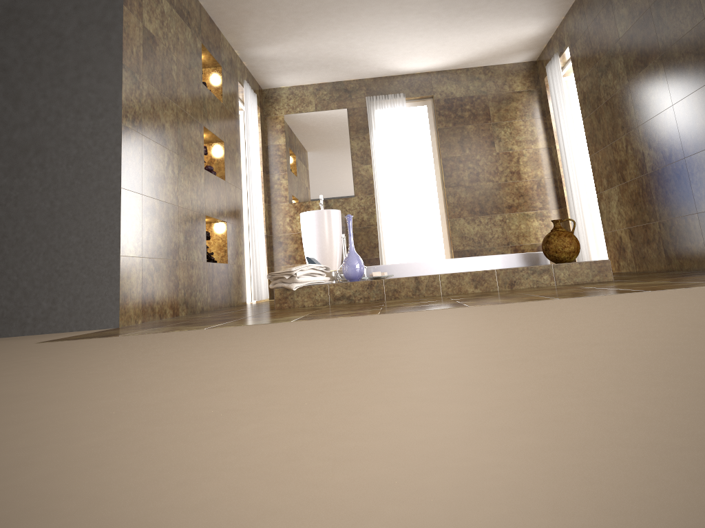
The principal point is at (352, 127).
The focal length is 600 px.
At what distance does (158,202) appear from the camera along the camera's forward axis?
3673 mm

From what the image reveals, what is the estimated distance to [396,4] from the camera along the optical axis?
536 centimetres

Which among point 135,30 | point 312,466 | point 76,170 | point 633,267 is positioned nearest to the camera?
point 312,466

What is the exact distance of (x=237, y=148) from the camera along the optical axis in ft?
18.9

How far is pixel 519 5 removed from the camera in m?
5.59

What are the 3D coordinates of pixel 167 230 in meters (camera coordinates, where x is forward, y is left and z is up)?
(3.77, 1.17, -0.66)

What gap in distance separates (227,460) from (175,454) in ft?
0.20

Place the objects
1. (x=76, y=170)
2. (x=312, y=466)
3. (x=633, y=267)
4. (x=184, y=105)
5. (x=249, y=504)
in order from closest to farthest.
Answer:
1. (x=249, y=504)
2. (x=312, y=466)
3. (x=76, y=170)
4. (x=184, y=105)
5. (x=633, y=267)

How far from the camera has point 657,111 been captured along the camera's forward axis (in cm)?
416

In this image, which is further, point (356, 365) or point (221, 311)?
point (221, 311)

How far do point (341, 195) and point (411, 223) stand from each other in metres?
0.87

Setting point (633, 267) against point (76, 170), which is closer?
point (76, 170)

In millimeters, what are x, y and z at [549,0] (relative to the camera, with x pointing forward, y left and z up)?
(5547, -1832, 1186)

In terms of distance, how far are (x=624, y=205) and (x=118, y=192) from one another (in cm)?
391

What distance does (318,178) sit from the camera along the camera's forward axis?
275 inches

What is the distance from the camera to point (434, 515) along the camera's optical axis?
34cm

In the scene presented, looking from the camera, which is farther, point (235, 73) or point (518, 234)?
point (518, 234)

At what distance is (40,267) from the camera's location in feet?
10.2

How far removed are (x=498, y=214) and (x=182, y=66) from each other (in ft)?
13.2

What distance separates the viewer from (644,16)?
13.8ft

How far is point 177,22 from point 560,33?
3856 millimetres

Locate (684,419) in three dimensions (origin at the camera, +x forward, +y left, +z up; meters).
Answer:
(0.48, -0.27, -0.24)

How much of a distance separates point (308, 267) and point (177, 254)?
36.5 inches
